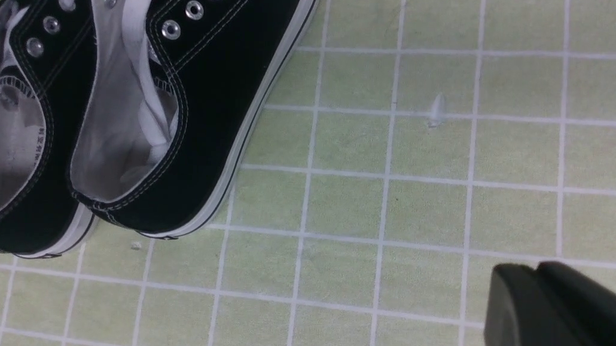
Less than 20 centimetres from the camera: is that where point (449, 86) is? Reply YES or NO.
NO

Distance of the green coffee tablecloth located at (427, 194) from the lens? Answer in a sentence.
The depth is 32.5 centimetres.

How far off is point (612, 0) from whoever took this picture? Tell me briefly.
32.6 centimetres, roughly.

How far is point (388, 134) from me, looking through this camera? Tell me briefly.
Approximately 33.8 centimetres.

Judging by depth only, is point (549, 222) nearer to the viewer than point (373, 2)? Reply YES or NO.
YES

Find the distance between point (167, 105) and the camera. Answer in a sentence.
Its depth is about 32.9 centimetres.

